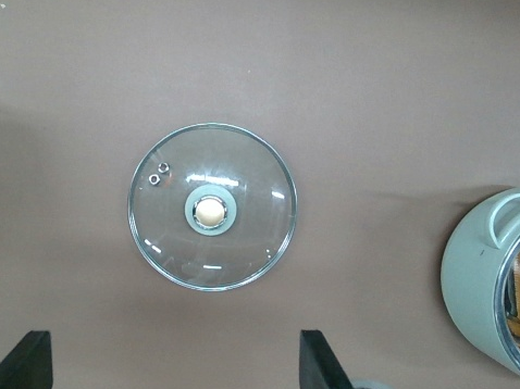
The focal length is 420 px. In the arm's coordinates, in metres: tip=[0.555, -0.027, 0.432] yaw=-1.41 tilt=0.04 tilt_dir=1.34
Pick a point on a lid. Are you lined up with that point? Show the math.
Lid: pixel (213, 197)
Going straight down, the gripper lands at: (206, 202)
Gap right in the picture ≈ 0.009 m
Gap up in the picture ≈ 0.007 m
Picture right, in the arm's axes = (cos(yaw), sin(yaw)) = (cos(-1.41), sin(-1.41)) = (0.160, -0.987)
Picture up, in the arm's axes = (-sin(yaw), cos(yaw)) = (0.987, 0.160)
Move = gap right * picture right + gap up * picture up = 0.009 * (0.160, -0.987) + 0.007 * (0.987, 0.160) = (0.008, -0.008) m
New position = tip + move = (0.555, -0.027) + (0.008, -0.008) = (0.563, -0.035) m
Distance to move = sqrt(0.008^2 + (-0.008)^2) = 0.011 m
Lined up (within 0.02 m)? 0.011 < 0.02, so yes
